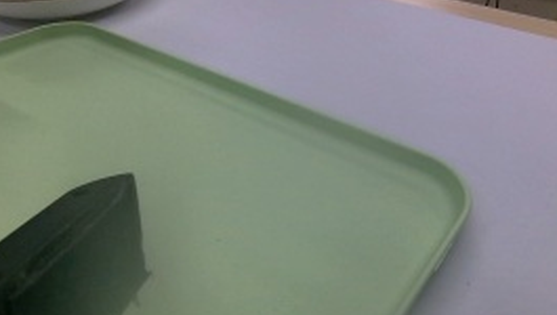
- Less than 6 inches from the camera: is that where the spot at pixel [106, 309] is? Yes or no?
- yes
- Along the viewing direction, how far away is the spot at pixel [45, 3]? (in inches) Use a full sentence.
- The z-distance from the camera to the spot at pixel [45, 3] is 16.4 inches.
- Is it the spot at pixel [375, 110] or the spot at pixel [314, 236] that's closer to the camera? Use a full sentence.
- Comparing the spot at pixel [375, 110] with the spot at pixel [314, 236], the nearer to the camera is the spot at pixel [314, 236].
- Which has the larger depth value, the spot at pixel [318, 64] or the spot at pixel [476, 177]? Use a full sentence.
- Between the spot at pixel [318, 64] and the spot at pixel [476, 177], the one lying at greater depth is the spot at pixel [318, 64].
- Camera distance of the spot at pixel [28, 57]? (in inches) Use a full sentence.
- The depth of the spot at pixel [28, 57] is 14.9 inches.
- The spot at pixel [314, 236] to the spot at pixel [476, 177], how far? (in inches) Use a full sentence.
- In the real scene, the spot at pixel [314, 236] and the spot at pixel [476, 177] are separated by 3.9 inches, point to point.
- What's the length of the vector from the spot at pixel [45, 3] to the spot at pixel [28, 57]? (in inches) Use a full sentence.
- The actual distance between the spot at pixel [45, 3] and the spot at pixel [28, 57] is close to 2.7 inches.
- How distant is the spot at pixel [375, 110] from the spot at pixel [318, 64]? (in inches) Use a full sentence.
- A straight line from the spot at pixel [318, 64] to the spot at pixel [375, 110] would be 3.0 inches long.
